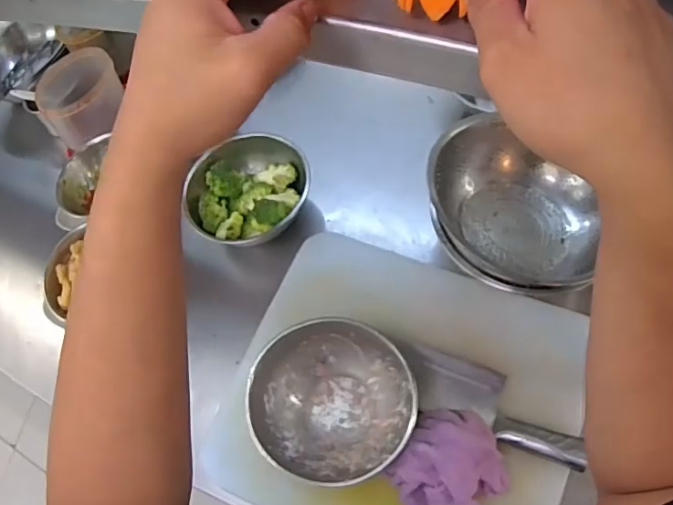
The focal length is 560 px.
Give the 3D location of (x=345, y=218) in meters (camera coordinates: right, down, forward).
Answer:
(0.012, -0.046, 0.767)

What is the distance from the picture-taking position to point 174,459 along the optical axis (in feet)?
0.96

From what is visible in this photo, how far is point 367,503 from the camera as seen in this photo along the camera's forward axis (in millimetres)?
549

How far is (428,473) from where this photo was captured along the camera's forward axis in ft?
1.68

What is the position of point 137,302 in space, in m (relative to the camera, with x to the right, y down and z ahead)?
(-0.095, 0.024, 0.254)

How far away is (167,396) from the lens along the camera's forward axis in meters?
0.28

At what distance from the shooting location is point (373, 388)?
2.012ft

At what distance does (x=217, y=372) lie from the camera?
0.66 meters

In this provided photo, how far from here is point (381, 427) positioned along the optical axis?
58.4cm

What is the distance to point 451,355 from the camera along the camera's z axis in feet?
2.03

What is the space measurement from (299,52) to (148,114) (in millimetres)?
72

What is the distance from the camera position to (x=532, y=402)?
55.3cm

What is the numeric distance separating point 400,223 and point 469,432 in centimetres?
32.0

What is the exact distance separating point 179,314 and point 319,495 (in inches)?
14.02

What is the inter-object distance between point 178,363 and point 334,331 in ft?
1.01

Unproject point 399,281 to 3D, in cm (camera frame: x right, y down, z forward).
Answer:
(7.3, 3.4, 65.6)
